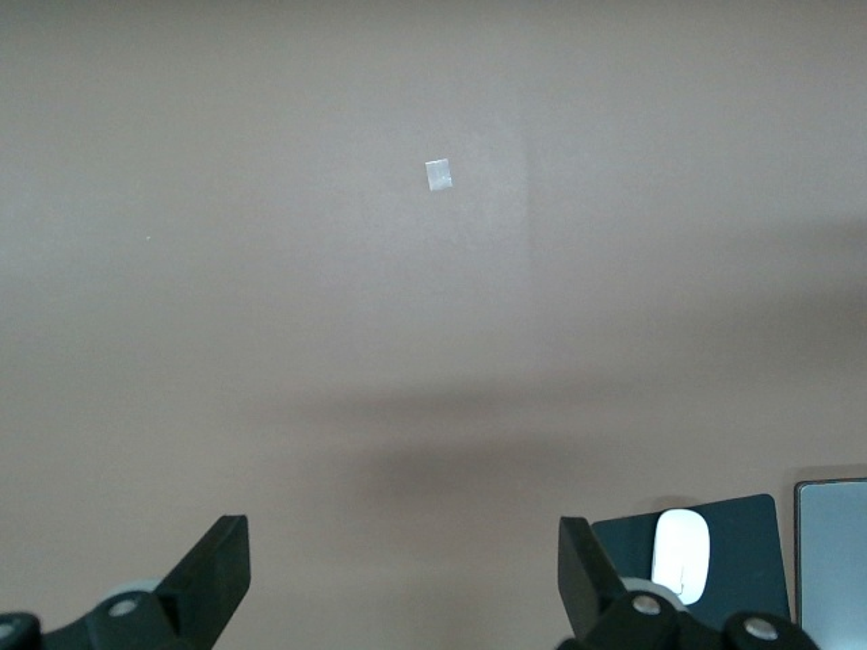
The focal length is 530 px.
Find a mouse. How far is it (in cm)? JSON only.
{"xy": [682, 545], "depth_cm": 55.9}
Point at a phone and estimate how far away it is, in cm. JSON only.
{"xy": [829, 507], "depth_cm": 55.6}
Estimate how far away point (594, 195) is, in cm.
54.0
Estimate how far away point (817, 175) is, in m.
0.526
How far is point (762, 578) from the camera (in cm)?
57.5
